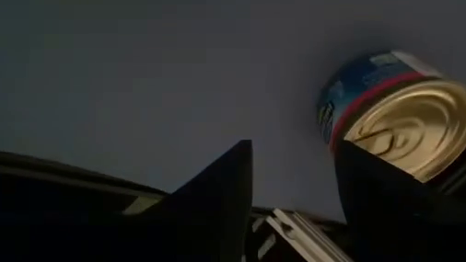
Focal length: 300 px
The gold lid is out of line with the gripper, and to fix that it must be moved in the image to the left.
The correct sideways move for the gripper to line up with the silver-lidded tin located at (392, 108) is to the right.
